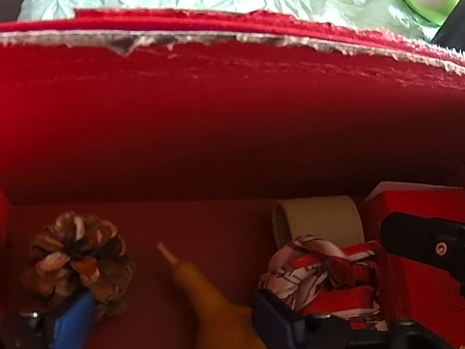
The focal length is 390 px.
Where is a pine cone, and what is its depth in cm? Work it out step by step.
Location: (81, 251)
Endpoints: (29, 253), (131, 276)
Apparent size = √((131 − 29)² + (276 − 253)²) = 105 px
True size ≈ 4.9 cm
Depth = focal length × true size / apparent size = 390 × 4.9 / 105 = 18.2 cm
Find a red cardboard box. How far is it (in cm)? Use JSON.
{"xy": [173, 127], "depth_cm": 15.3}
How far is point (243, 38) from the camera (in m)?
0.110
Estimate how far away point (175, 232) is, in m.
0.213
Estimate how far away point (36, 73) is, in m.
0.113
